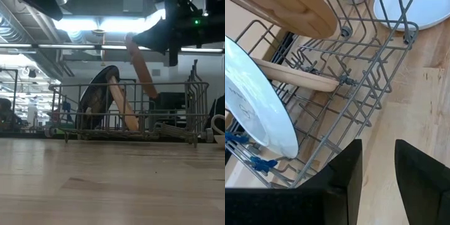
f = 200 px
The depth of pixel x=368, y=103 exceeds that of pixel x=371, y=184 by 0.07 meters.
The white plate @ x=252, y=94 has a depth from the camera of 0.25 meters.
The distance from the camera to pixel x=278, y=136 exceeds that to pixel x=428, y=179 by 0.20 meters.
